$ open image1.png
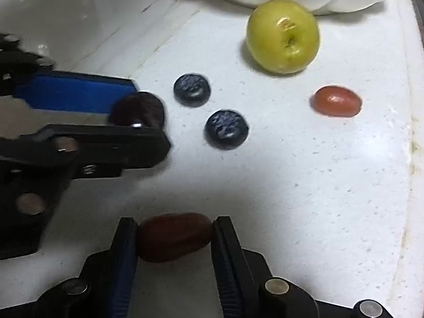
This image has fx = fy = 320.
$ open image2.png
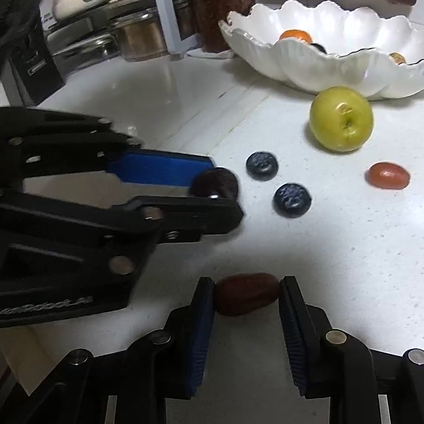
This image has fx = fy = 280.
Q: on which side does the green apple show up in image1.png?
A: right
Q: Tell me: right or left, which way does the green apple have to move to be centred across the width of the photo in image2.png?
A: left
